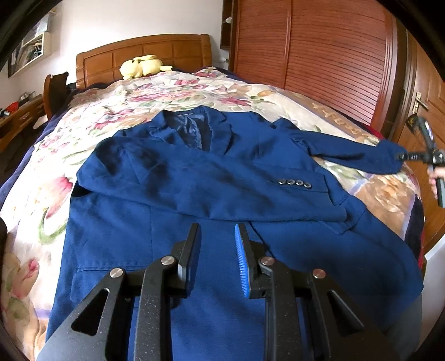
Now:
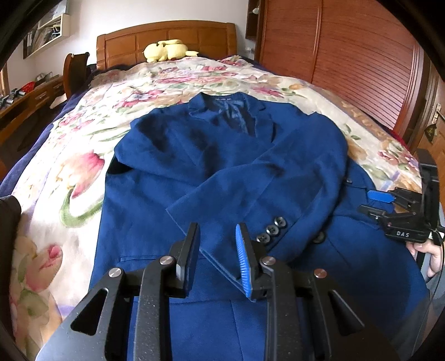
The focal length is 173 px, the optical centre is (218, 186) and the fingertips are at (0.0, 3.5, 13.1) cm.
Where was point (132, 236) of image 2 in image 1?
[86, 251]
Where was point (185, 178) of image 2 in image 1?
[131, 197]
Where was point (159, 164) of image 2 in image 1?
[109, 187]
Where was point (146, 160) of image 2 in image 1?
[99, 184]
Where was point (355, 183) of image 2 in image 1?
[315, 187]
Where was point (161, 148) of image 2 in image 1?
[112, 172]
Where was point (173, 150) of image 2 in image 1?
[123, 172]
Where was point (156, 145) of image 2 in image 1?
[109, 169]
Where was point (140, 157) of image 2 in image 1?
[95, 181]
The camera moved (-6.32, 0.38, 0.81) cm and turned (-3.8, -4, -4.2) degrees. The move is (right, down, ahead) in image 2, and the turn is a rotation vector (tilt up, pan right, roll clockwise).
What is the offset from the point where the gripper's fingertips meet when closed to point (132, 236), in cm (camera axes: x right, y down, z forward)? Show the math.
Match in image 1: (86, 251)
Lens distortion: too large to triangulate
Depth by eye ≈ 15.7 cm
Right of the camera ≈ -8.8 cm
Down from the camera ≈ 5.1 cm
Offset = (right, down, depth) − fingertips = (-8.8, 5.1, 15.7) − (0.0, 3.5, 13.1) = (-8.8, 1.6, 2.6) cm
Between the fingers? no
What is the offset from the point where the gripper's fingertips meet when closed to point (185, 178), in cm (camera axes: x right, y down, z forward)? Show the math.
Match in image 1: (131, 197)
Lens distortion: too large to triangulate
Depth by eye ≈ 21.5 cm
Right of the camera = (x − centre x) × depth / focal length = (185 − 218) × 21.5 / 173 = -4.1 cm
Down from the camera = (y − centre y) × depth / focal length = (178 − 186) × 21.5 / 173 = -1.0 cm
Offset = (right, down, depth) − fingertips = (-4.1, -1.0, 21.5) − (0.0, 3.5, 13.1) = (-4.1, -4.5, 8.4) cm
Between the fingers? no
